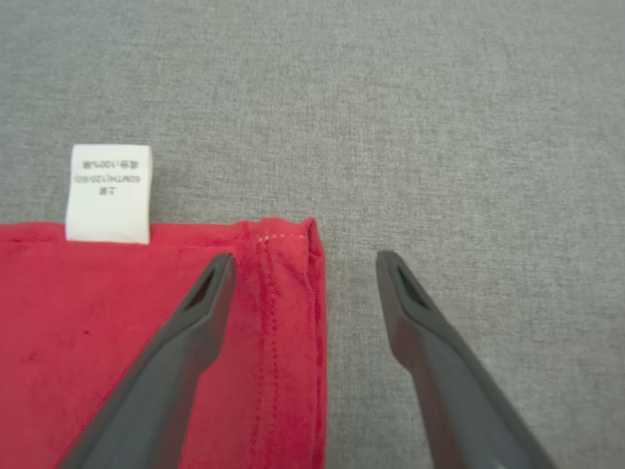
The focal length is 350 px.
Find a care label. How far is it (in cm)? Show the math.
Pixel: (109, 166)
Endpoints: (107, 241), (111, 144)
Span in the image = sqrt((111 - 107)^2 + (241 - 144)^2) = 97 px
Real span ≈ 3.2 cm
Distance from the camera = focal length * real span / span in the image = 350 * 3.2 / 97 = 11.5 cm
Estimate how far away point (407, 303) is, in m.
0.086
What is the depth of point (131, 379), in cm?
6.5
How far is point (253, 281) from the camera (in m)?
0.116
